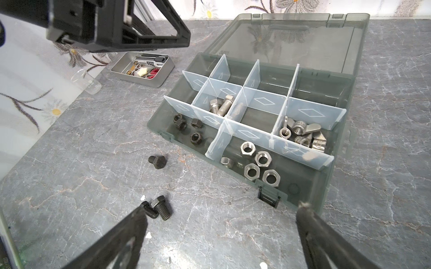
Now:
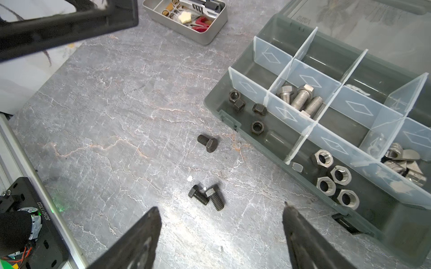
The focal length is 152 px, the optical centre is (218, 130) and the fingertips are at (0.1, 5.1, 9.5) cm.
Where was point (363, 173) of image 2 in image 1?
[282, 153]
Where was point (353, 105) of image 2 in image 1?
[260, 100]
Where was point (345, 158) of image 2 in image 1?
[264, 144]
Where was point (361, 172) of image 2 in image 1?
[280, 152]
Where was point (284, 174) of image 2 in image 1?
[222, 172]
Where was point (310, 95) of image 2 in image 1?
[231, 102]
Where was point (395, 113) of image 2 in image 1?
[282, 96]
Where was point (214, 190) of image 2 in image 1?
[158, 200]
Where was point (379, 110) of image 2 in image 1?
[275, 98]
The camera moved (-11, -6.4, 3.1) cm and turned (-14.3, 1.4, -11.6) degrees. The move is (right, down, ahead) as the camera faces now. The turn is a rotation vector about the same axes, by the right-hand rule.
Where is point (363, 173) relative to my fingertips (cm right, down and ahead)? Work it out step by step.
In image 1: (282, 153)
Lens distortion: small
With the camera's turn undone = (282, 153) rotated by (14.3, -1.4, 11.6) degrees = (275, 127)
Disparity in x = 275 − 363 = -88 px
Pixels from centre = 275 − 218 = 57 px
Depth = (focal length × move right − pixels from centre × move ahead) ÷ disparity = (152 × (-11) − 57 × 3.1) ÷ (-88) = (-1672 − 176.7) ÷ (-88) = -1848.7 ÷ (-88) = 21.0 cm
Right of the camera ≈ 20.0 cm
Down from the camera ≈ 5.6 cm
From the fingertips = (right, down, depth) − fingertips = (20.0, 5.6, 21.0) − (0.1, 5.1, 9.5) = (19.9, 0.5, 11.5) cm
If I closed now, would that point be between the fingertips? no
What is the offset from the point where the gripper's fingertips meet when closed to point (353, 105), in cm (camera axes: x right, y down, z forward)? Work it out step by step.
In image 1: (260, 100)
Lens distortion: small
With the camera's turn undone = (260, 100) rotated by (14.3, -1.4, 11.6) degrees = (269, 68)
Disparity in x = 269 − 353 = -84 px
Pixels from centre = 269 − 218 = 51 px
Depth = (focal length × move right − pixels from centre × move ahead) ÷ disparity = (152 × (-11) − 51 × 3.1) ÷ (-84) = (-1672 − 158.1) ÷ (-84) = -1830.1 ÷ (-84) = 21.8 cm
Right of the camera ≈ 19.3 cm
Down from the camera ≈ -3.4 cm
From the fingertips = (right, down, depth) − fingertips = (19.3, -3.4, 21.8) − (0.1, 5.1, 9.5) = (19.2, -8.5, 12.3) cm
If I closed now, would that point be between the fingertips? no
